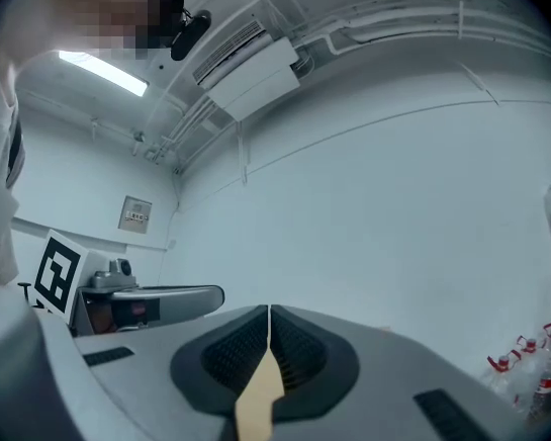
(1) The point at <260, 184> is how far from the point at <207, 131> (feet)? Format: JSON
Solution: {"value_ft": 5.4}
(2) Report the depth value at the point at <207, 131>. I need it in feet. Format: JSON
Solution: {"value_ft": 7.3}
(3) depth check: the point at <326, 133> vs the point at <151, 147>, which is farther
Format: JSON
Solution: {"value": "point at <151, 147>"}
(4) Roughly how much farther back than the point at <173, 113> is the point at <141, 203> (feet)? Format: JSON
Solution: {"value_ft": 1.1}
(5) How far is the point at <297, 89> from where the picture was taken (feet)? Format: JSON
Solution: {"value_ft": 5.3}
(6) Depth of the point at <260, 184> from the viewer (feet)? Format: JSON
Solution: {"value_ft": 5.0}
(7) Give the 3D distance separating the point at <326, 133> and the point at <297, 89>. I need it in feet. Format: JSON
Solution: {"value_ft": 3.2}
